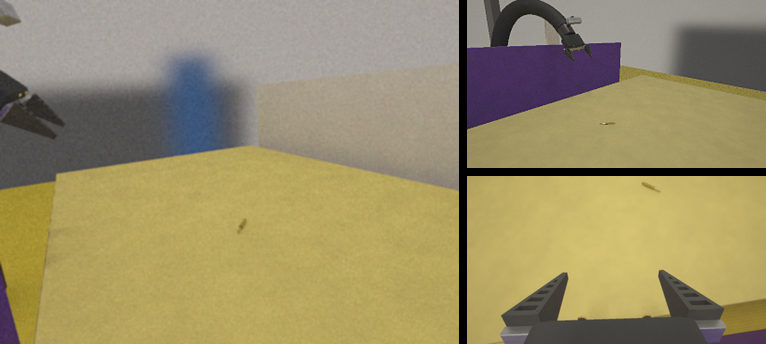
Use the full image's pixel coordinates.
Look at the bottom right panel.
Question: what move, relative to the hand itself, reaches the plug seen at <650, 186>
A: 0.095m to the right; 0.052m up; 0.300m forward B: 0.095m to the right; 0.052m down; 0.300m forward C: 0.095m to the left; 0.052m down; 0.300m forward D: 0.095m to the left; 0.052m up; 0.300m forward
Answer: A: 0.095m to the right; 0.052m up; 0.300m forward

